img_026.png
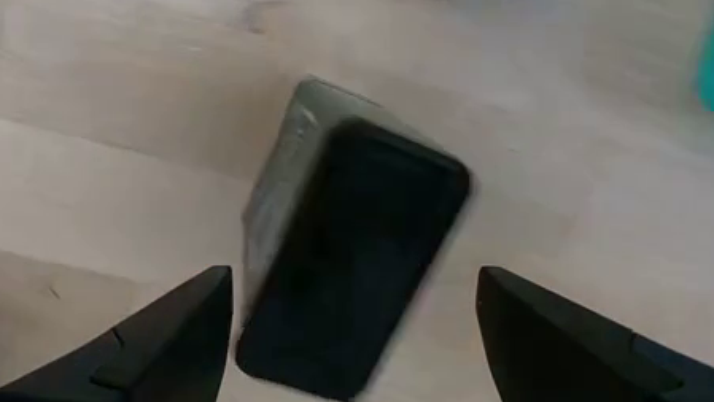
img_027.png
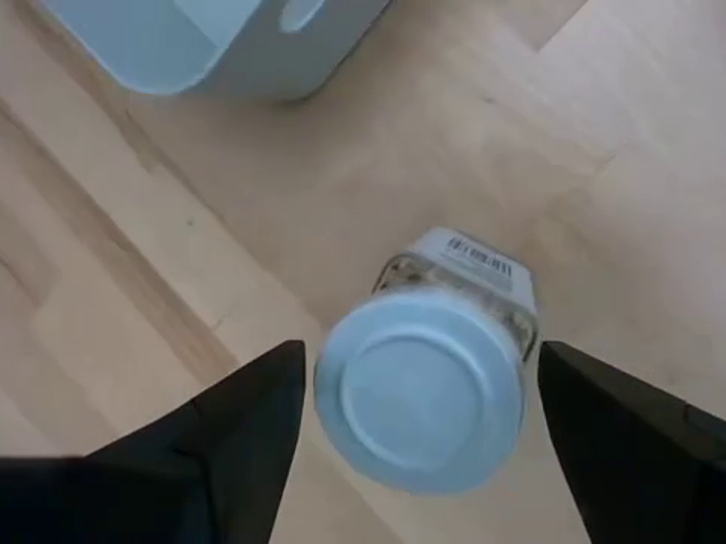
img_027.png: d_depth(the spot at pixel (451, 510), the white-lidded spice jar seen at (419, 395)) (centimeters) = 12.4
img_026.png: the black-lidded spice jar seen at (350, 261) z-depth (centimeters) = 9.9
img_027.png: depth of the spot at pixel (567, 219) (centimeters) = 18.3
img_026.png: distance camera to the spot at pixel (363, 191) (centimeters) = 9.6
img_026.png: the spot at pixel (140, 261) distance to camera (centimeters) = 17.6
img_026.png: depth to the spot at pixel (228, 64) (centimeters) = 16.0
